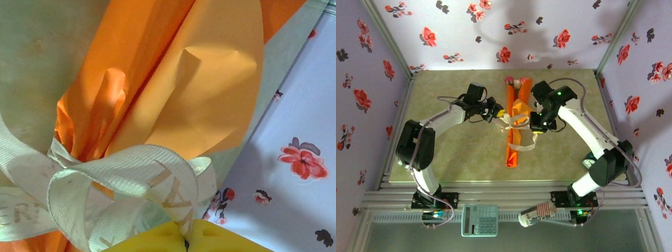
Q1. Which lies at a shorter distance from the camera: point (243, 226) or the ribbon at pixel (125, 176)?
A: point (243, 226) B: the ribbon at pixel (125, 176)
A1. B: the ribbon at pixel (125, 176)

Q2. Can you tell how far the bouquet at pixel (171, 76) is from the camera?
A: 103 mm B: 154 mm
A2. B: 154 mm

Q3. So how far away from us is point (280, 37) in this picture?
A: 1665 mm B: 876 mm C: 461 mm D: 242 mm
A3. C: 461 mm

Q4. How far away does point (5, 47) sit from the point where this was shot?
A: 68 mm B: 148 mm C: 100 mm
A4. B: 148 mm

